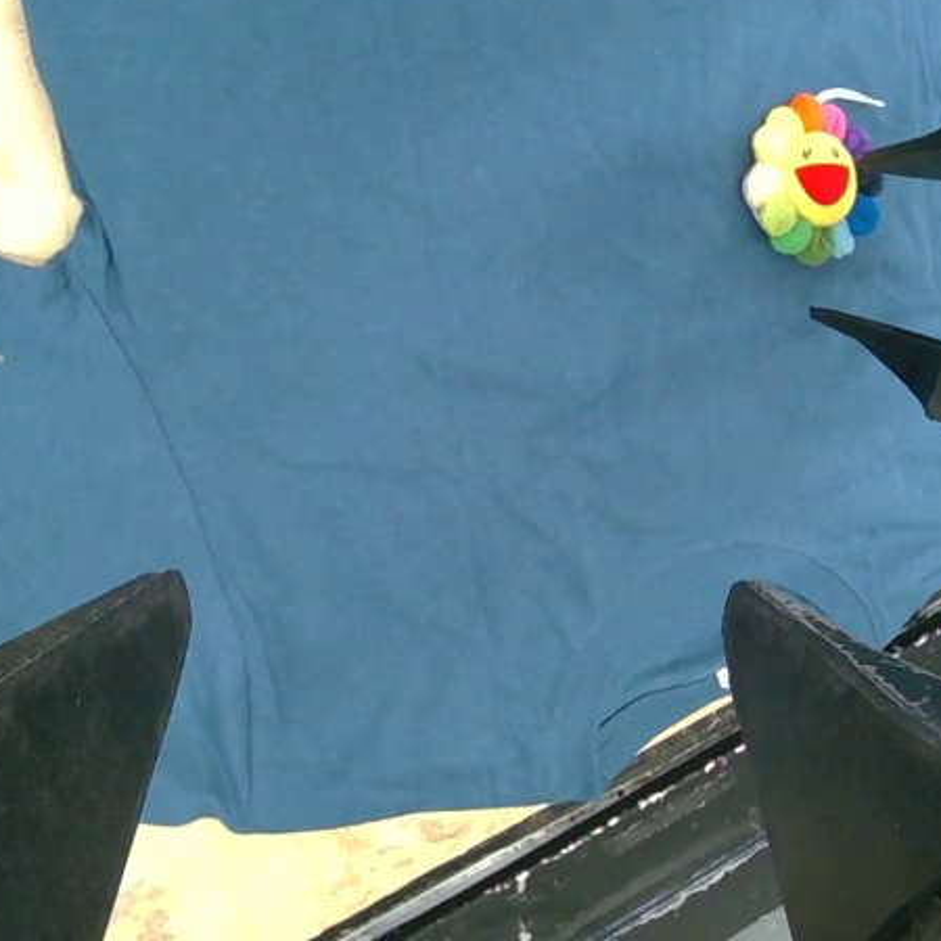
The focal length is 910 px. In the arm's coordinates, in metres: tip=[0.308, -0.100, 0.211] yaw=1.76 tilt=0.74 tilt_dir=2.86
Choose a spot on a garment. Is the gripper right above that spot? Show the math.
Garment: pixel (410, 375)
Spot straight below the gripper: (265, 414)
Gap right in the picture ≈ 0.055 m
Gap up in the picture ≈ 0.012 m
Picture right, in the arm's axes = (cos(yaw), sin(yaw)) = (cos(1.76), sin(1.76)) = (-0.188, 0.982)
Picture up, in the arm's axes = (-sin(yaw), cos(yaw)) = (-0.982, -0.188)
Move = gap right × picture right + gap up × picture up = 0.055 × (-0.188, 0.982) + 0.012 × (-0.982, -0.188) = (-0.022, 0.052) m
Goal = tip + move = (0.308, -0.100) + (-0.022, 0.052) = (0.286, -0.048) m
Distance to move = √((-0.022)² + 0.052²) = 0.056 m
Lined up (within 0.02 m)? 0.056 ≥ 0.02, so no
